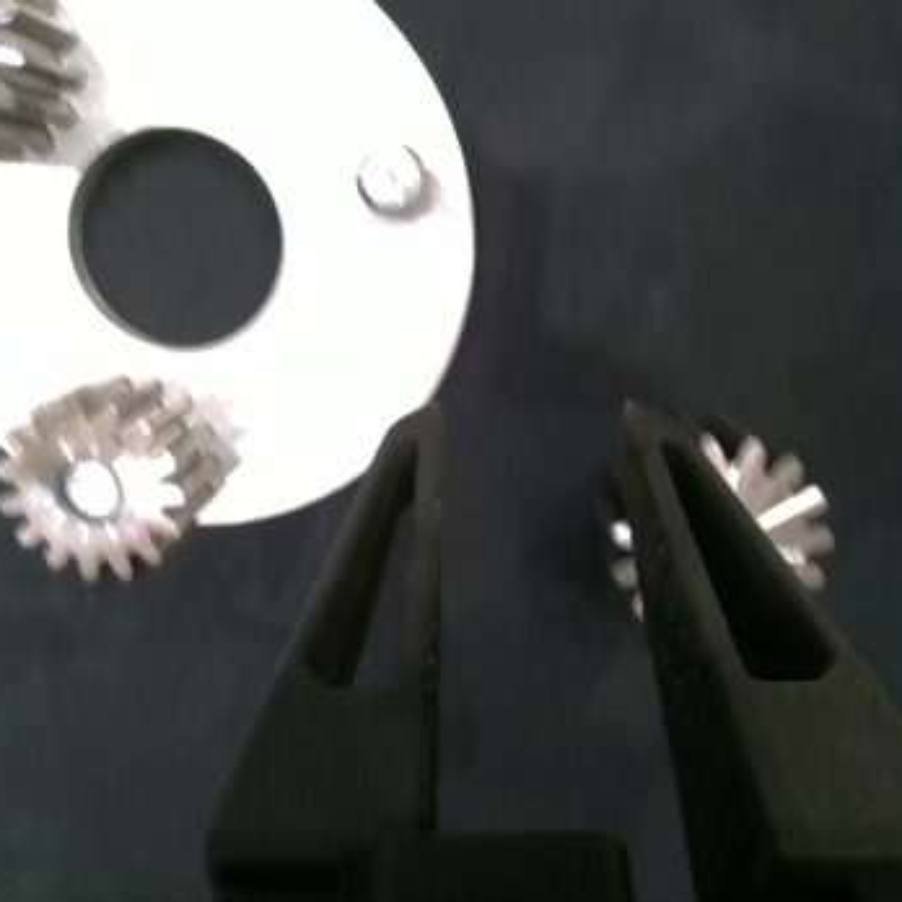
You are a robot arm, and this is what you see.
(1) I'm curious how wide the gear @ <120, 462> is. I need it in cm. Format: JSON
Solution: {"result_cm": 4.7}
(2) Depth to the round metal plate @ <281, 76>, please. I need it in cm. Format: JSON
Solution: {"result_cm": 18.2}
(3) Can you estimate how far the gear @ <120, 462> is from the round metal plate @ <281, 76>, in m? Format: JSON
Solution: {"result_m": 0.091}
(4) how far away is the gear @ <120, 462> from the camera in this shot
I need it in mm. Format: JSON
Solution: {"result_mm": 184}
